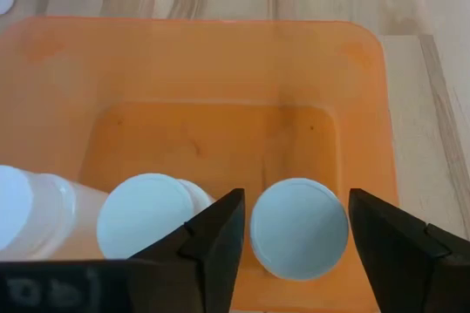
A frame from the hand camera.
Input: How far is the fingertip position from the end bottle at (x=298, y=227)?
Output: The gap between the jaw tips and the end bottle at (x=298, y=227) is about 11 mm.
